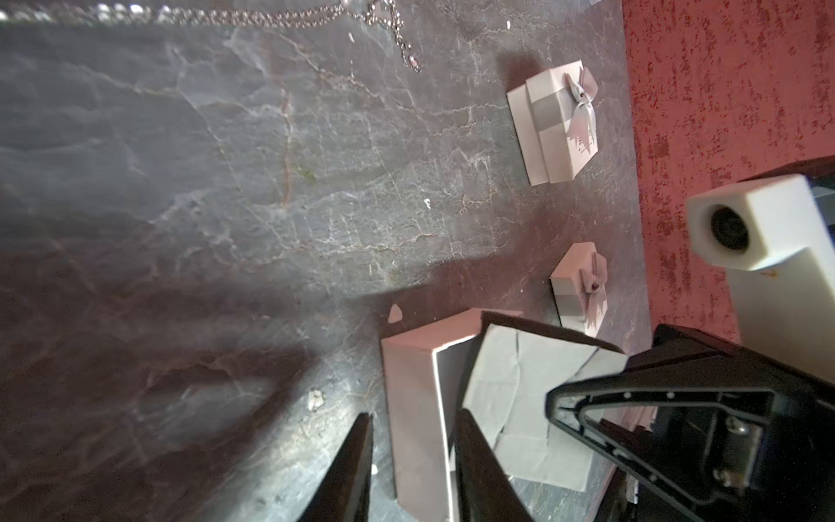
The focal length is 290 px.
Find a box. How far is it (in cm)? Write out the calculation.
Location: (558, 142)
Edge pixels: (517, 135), (593, 115)
Span in pixels = √((593 - 517)² + (135 - 115)²) = 79 px
True span ≈ 6.4 cm
Distance from the camera = focal length × true span / span in pixels = 290 × 6.4 / 79 = 23.5 cm
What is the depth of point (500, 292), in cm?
20.7
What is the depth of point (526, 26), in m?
0.263
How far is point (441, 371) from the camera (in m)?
0.113
